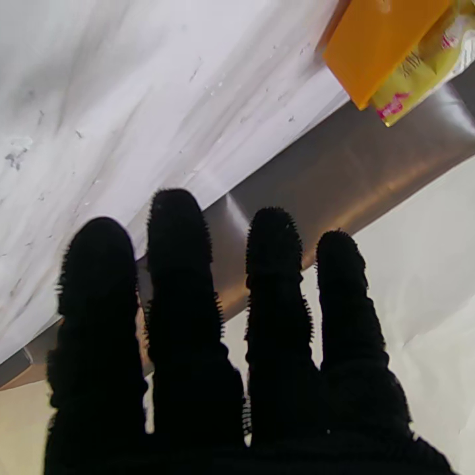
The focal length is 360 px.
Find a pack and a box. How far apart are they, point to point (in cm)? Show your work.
Pack: pixel (421, 72), depth ≈ 27.5 cm
Box: pixel (382, 40), depth ≈ 27.1 cm
Offset across the image ≈ 3.8 cm
Depth offset = 27.5 - 27.1 = 0.4 cm
Straight-line distance = √(offset across the image² + depth offset²) = √(3.8² + 0.4²) = 3.8 cm
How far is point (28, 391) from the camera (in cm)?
63.1
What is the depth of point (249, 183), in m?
0.600
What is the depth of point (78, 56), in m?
0.167
